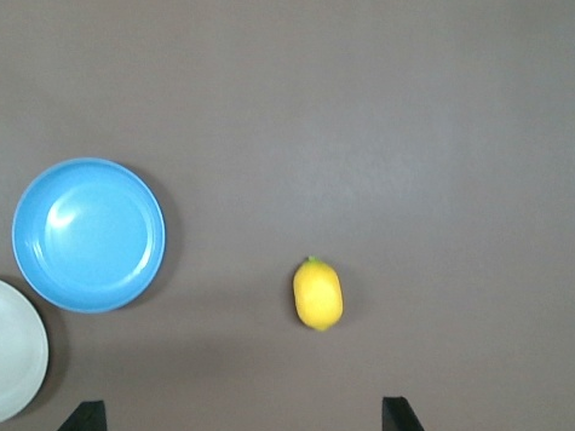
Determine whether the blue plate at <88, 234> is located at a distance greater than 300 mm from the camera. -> Yes.
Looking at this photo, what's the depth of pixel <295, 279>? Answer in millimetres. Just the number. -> 589
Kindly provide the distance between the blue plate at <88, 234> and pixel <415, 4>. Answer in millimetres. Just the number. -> 527
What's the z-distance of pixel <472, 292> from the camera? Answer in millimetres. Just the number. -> 623
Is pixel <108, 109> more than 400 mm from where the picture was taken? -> Yes.
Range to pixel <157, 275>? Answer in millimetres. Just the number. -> 619
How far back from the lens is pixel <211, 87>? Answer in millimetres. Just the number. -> 624
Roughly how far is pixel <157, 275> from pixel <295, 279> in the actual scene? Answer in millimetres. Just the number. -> 186
